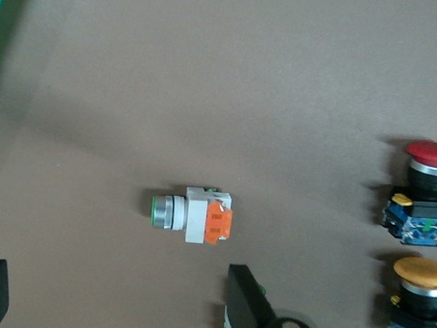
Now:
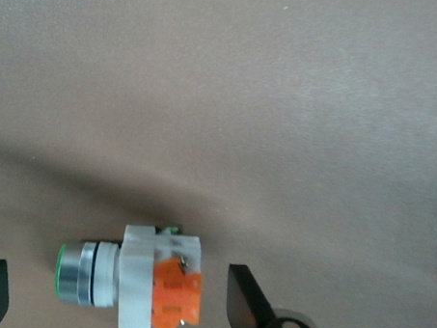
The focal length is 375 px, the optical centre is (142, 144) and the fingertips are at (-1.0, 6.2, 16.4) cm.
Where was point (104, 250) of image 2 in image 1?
[178, 200]
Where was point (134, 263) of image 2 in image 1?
[196, 205]
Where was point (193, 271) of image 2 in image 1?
[227, 209]
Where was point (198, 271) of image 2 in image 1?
[230, 209]
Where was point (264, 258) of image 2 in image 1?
[264, 207]
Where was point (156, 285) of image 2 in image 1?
[208, 216]
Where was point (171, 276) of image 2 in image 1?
[216, 211]
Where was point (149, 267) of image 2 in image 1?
[205, 207]
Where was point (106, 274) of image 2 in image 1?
[180, 212]
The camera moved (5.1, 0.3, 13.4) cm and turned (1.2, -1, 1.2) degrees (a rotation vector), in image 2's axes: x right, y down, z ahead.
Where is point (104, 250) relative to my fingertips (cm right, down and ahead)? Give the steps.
Match in image 1: (178, 200)
Lens distortion: small
With the camera's turn undone = (178, 200) rotated by (-1.2, 1, -1.2) degrees = (186, 207)
Parallax in x = 186 - 104 = 82 px
Pixels from centre = 186 - 142 = 44 px
Depth = (focal length * move right - pixels from centre * move ahead) / parallax = (375 * 5.1 - 44 * 13.4) / 82 = (1912.5 - 589.6) / 82 = 1322.9 / 82 = 16.1 cm
Right of the camera = (x - centre x) * depth / focal length = (104 - 142) * 16.1 / 375 = -1.6 cm
Down from the camera = (y - centre y) * depth / focal length = (250 - 144) * 16.1 / 375 = 4.6 cm
Offset = (right, down, depth) - fingertips = (-1.6, 4.6, 16.1) - (-1.0, 6.2, 16.4) = (-0.6, -1.6, -0.3) cm
Is that point where the fingertips would close? maybe
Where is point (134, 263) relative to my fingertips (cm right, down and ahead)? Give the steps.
Match in image 1: (196, 205)
Lens distortion: small
With the camera's turn undone = (196, 205) rotated by (-1.2, 1, -1.2) degrees = (204, 212)
Parallax in x = 204 - 134 = 70 px
Pixels from centre = 204 - 142 = 62 px
Depth = (focal length * move right - pixels from centre * move ahead) / parallax = (375 * 5.1 - 62 * 13.4) / 70 = (1912.5 - 830.8) / 70 = 1081.7 / 70 = 15.5 cm
Right of the camera = (x - centre x) * depth / focal length = (134 - 142) * 15.5 / 375 = -0.3 cm
Down from the camera = (y - centre y) * depth / focal length = (263 - 144) * 15.5 / 375 = 4.9 cm
Offset = (right, down, depth) - fingertips = (-0.3, 4.9, 15.5) - (-1.0, 6.2, 16.4) = (0.7, -1.3, -0.9) cm
Is that point where the fingertips would close? maybe
